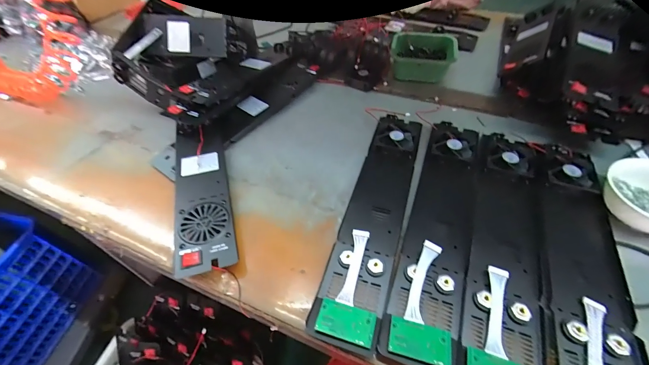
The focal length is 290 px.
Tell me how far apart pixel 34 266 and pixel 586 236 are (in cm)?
135.8

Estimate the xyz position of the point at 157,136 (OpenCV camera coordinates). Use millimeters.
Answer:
(-408, -113, 713)

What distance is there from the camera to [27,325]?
0.879m

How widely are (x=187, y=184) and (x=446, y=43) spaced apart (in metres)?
0.784

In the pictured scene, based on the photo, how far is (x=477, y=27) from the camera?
1.056 metres

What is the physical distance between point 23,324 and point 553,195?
139.8cm

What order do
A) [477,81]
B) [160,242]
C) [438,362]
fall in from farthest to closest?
1. [477,81]
2. [160,242]
3. [438,362]

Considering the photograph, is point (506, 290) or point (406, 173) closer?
point (506, 290)

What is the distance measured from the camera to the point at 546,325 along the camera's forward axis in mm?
383

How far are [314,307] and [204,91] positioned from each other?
51.5cm

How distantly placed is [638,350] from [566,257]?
0.127 m

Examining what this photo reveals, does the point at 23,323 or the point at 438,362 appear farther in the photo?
the point at 23,323

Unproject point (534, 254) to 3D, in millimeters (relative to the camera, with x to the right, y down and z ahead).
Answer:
(322, 111, 448)

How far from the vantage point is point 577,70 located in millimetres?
580

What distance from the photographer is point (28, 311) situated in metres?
0.874

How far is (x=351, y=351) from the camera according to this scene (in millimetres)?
380

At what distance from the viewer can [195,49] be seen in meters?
0.744

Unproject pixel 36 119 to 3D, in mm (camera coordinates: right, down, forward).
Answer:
(-794, -175, 804)

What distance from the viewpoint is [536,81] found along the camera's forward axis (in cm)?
63.8

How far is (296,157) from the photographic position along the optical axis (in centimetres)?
63.3

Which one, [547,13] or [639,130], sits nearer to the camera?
[639,130]

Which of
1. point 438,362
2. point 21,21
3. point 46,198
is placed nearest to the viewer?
point 438,362

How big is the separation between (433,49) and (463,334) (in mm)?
774
